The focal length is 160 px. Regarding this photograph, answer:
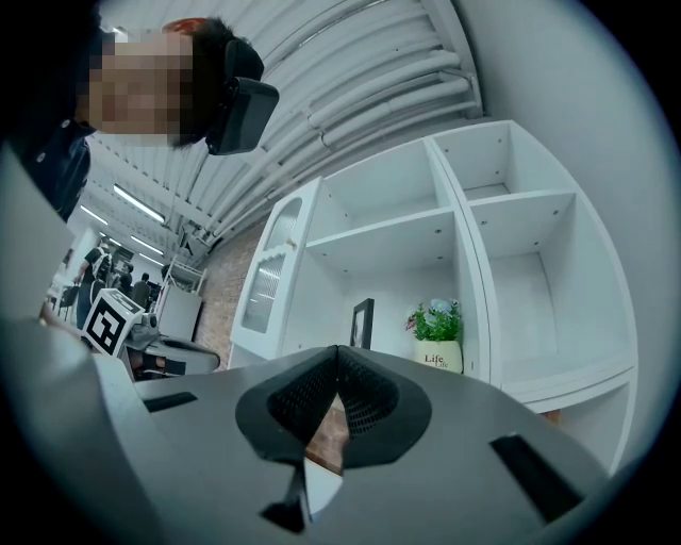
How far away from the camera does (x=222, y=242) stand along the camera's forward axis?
8.917 ft

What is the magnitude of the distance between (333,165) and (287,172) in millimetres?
416

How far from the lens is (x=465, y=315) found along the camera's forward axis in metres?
0.270

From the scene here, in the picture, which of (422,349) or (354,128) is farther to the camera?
(354,128)

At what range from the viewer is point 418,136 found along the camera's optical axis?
877mm

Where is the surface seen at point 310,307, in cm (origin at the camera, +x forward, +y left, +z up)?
(44.9, 8.7, -11.0)

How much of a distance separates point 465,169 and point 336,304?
0.665 metres

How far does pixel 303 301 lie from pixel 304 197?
388 mm

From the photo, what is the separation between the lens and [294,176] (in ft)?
4.386

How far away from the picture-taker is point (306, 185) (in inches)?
24.17

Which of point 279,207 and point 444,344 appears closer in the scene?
point 444,344

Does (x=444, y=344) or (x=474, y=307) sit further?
(x=444, y=344)

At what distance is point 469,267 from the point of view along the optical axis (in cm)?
21.0

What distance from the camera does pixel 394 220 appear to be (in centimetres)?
32.5

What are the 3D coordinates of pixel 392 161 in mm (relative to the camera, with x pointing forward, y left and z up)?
(477, -177, 368)

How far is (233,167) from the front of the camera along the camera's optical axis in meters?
1.591

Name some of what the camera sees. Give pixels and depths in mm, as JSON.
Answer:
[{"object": "plant pot", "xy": [436, 339], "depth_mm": 305}]

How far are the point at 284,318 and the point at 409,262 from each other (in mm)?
379
